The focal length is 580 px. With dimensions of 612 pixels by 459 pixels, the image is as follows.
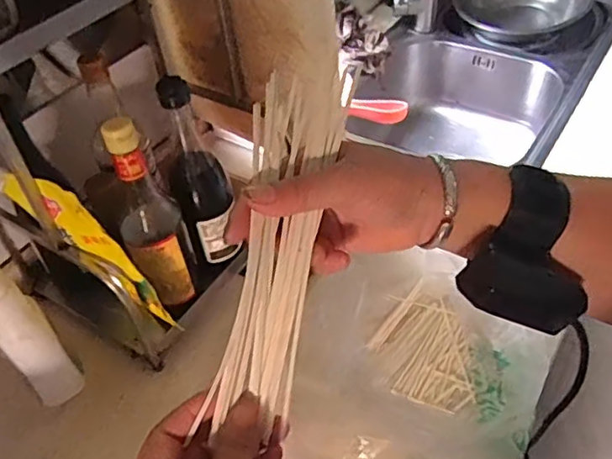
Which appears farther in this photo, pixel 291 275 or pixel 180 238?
pixel 180 238

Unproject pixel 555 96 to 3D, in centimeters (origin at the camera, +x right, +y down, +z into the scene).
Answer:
(45.3, -24.2, 105.3)

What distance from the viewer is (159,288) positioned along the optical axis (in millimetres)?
637

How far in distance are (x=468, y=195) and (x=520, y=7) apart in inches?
42.15

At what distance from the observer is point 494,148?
117.3cm

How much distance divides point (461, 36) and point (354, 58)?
24.0cm

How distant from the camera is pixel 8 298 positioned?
0.542m

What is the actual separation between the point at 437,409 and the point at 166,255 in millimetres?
317

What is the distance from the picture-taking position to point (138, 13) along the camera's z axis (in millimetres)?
724

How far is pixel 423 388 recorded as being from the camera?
1.973 ft

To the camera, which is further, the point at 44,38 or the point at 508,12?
the point at 508,12

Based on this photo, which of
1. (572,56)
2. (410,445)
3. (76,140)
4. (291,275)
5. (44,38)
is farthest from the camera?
(572,56)

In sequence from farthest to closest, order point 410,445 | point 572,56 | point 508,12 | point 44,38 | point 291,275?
point 508,12, point 572,56, point 410,445, point 44,38, point 291,275

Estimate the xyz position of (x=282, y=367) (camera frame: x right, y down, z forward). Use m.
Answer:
(-0.013, 0.077, 0.321)

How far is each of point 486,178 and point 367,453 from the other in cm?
27.2

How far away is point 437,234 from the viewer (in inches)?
13.52

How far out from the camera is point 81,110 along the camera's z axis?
0.724 meters

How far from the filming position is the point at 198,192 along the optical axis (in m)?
0.649

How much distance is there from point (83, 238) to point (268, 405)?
0.320 metres

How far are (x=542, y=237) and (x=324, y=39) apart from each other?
1.145 feet

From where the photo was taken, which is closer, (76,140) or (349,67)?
(76,140)

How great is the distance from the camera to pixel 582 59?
105.8cm

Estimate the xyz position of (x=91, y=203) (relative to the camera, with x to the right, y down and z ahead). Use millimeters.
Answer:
(-247, -30, 666)
